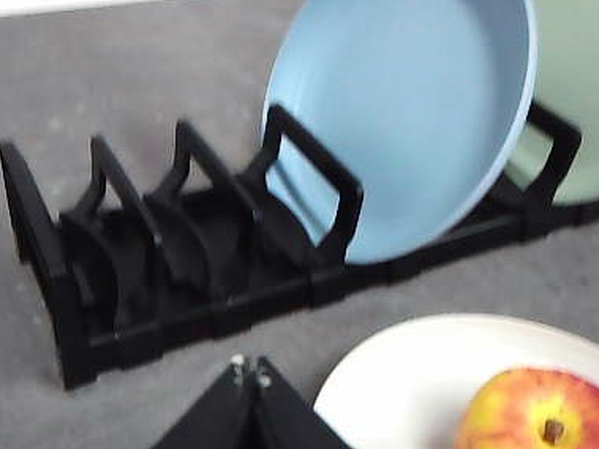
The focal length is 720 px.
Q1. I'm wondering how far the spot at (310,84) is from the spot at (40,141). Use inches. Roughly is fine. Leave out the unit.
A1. 8

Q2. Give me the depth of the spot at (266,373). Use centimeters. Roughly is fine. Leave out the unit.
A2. 12

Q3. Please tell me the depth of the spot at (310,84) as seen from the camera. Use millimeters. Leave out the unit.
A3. 495

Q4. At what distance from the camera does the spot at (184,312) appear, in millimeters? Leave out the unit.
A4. 385

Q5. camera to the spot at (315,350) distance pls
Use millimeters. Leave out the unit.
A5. 402

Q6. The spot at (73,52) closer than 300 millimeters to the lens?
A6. no

